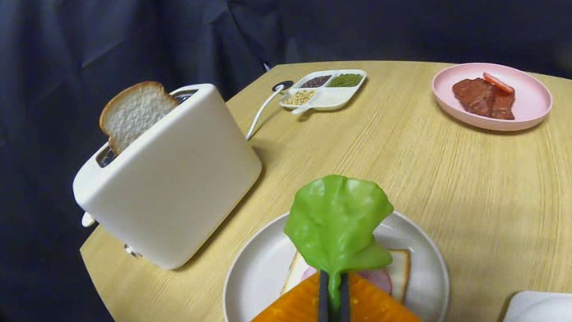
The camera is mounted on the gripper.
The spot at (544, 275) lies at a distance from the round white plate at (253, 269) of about 28.0 centimetres.
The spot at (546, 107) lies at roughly 24.5 centimetres from the camera.
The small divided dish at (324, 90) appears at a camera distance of 50.4 centimetres.
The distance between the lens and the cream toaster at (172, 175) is 26.7 centimetres.
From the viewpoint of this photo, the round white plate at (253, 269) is 24.2 centimetres away.
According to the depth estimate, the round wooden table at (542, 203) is 18.3 centimetres from the camera.
